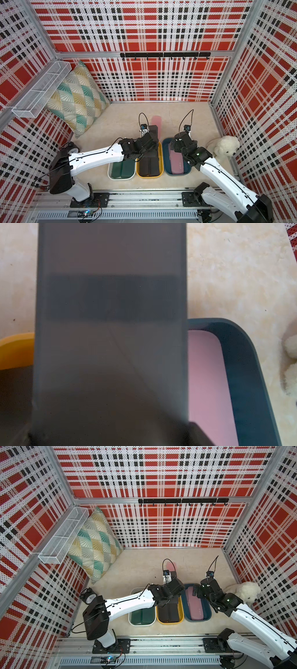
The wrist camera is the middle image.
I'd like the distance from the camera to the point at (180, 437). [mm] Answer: 91mm
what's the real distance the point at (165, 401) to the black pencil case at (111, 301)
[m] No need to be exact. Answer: 0.05m
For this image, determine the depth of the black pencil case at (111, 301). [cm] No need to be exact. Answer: 8cm
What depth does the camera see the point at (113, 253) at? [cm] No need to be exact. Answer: 8cm
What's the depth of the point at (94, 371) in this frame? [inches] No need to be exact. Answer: 3in
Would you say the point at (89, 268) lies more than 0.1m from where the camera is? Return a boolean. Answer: False
